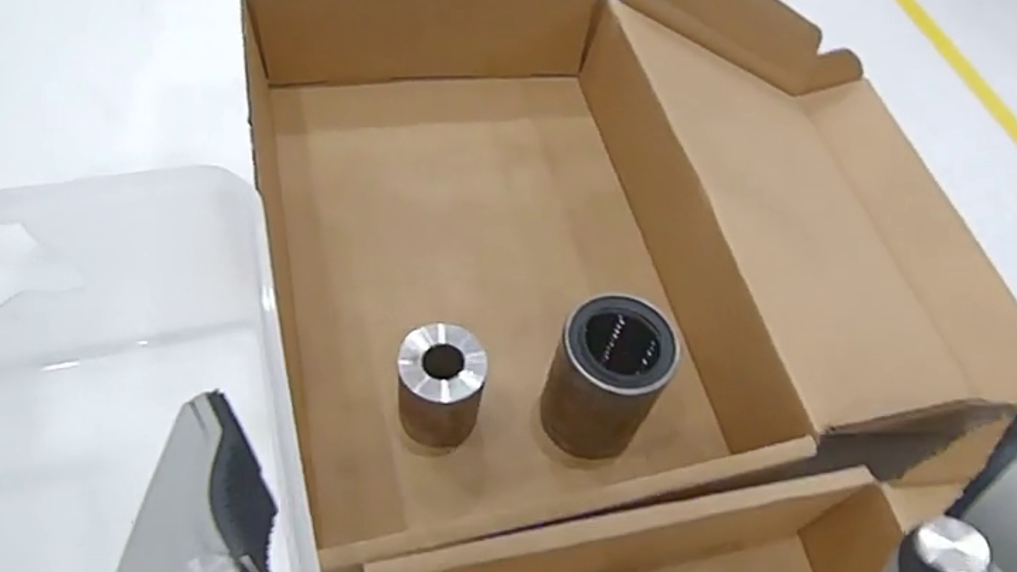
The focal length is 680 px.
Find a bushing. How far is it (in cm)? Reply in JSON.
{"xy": [441, 387], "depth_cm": 28.7}
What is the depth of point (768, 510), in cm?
28.8
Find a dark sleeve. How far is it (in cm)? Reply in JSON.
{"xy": [605, 395], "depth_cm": 28.5}
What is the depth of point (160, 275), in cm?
29.0
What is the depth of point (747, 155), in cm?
41.4
